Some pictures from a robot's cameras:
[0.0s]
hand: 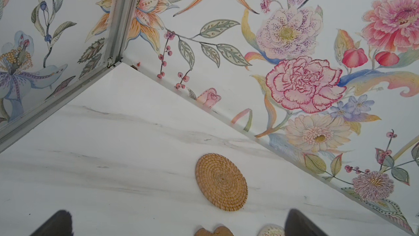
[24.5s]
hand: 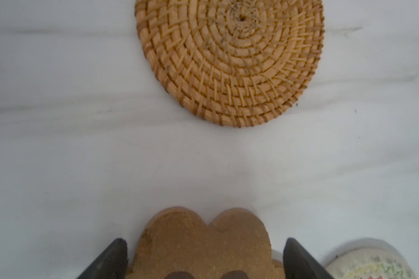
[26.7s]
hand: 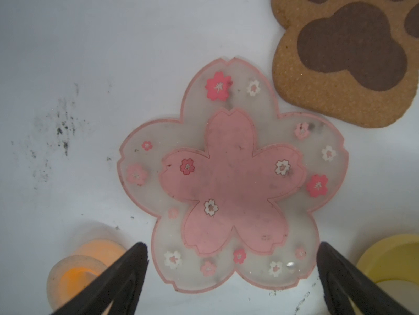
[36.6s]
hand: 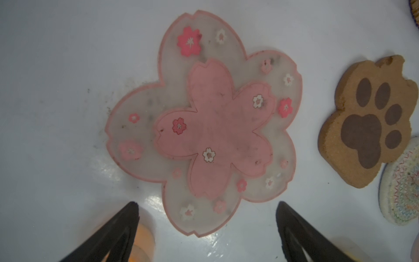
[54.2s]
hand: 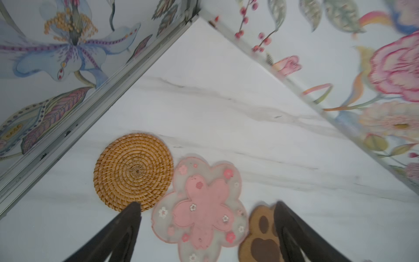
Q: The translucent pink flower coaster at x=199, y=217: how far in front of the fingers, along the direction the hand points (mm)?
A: 86
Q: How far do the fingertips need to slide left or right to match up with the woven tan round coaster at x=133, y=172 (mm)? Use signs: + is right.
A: -108
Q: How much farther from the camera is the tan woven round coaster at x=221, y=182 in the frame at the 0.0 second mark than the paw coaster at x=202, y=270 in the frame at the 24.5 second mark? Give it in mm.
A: 307
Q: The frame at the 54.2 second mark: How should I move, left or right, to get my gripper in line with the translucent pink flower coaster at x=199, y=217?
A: left
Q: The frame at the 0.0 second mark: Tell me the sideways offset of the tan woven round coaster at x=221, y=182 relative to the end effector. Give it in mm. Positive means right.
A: +84
